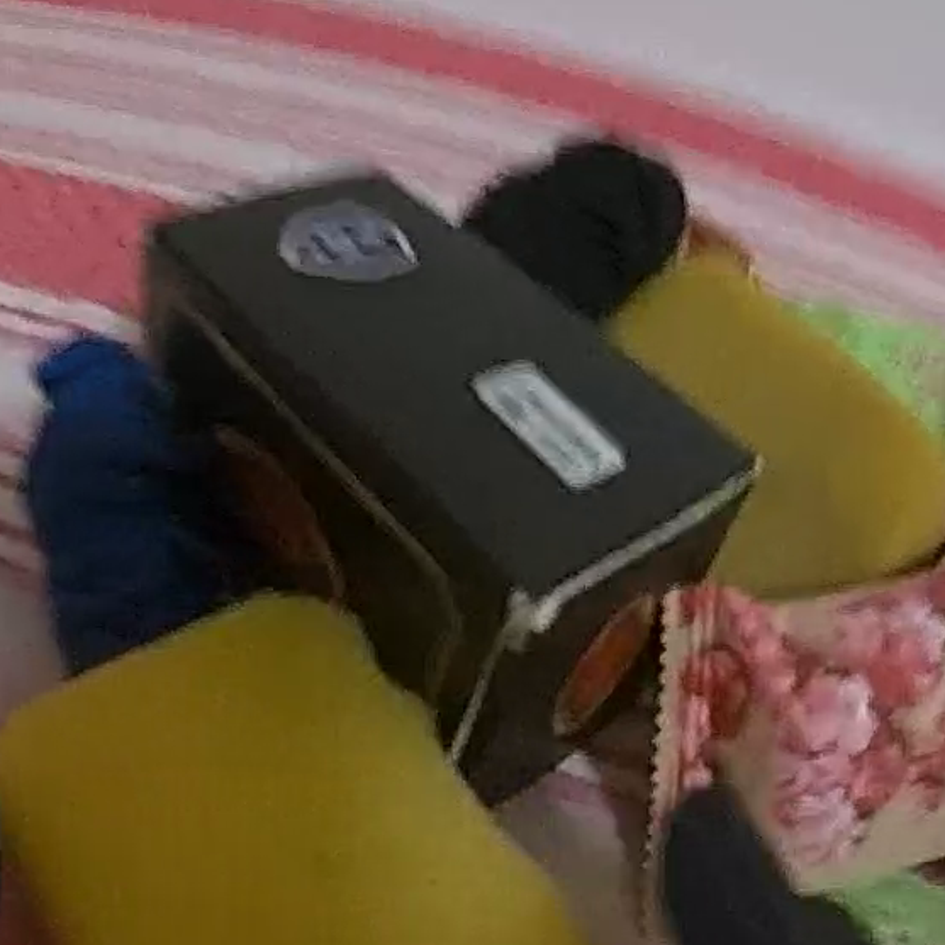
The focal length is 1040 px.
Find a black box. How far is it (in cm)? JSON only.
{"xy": [443, 452], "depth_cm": 12.3}
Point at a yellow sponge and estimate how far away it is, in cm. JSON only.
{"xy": [302, 935], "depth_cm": 10.7}
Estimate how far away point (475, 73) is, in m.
0.352
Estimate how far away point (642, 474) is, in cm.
12.5
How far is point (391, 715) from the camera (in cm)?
12.4
